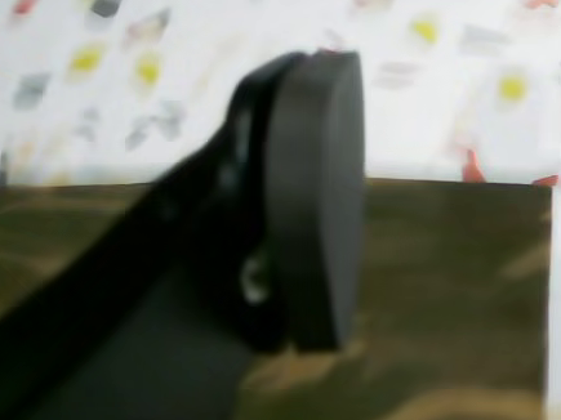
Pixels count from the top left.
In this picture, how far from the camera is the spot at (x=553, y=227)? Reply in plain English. It's roughly 9.2 inches from the lens.
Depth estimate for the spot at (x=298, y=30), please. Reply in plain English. Somewhere near 10.7 inches.
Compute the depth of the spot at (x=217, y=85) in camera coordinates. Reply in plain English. That's 10.9 inches.
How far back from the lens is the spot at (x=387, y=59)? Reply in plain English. 10.3 inches.
